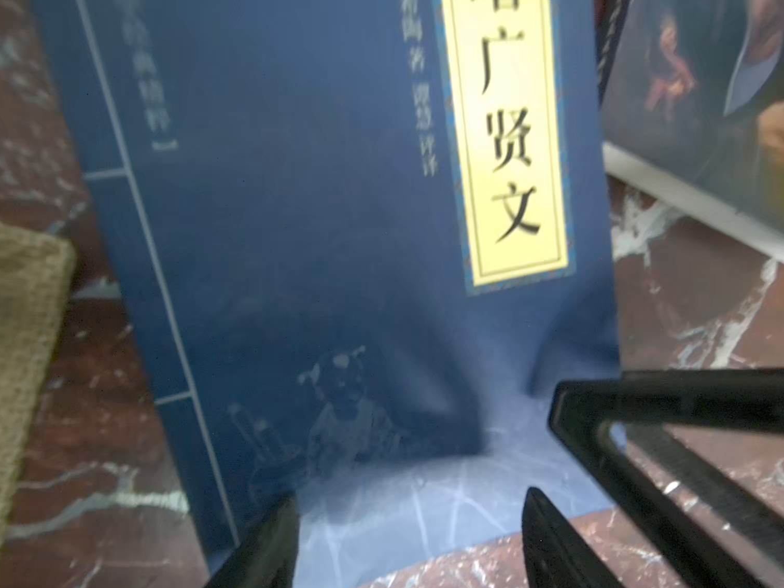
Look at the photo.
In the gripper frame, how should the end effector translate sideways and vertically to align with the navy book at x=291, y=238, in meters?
0.030 to the left / 0.063 up
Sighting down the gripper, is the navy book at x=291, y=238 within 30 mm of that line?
no
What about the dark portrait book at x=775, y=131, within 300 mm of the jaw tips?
yes
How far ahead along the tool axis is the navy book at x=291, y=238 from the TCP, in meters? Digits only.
0.022
